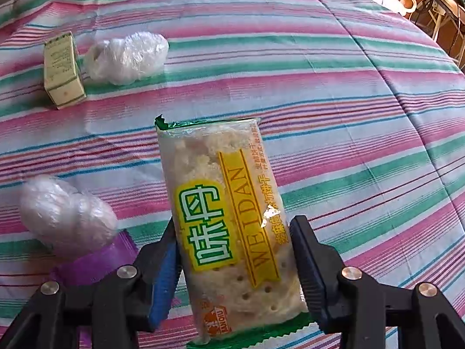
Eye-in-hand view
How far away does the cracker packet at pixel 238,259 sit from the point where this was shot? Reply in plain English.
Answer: Measured from the camera, the cracker packet at pixel 238,259 is 9.9 cm away.
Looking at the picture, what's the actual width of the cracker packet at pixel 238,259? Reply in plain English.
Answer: The width across the cracker packet at pixel 238,259 works out to 4.5 cm.
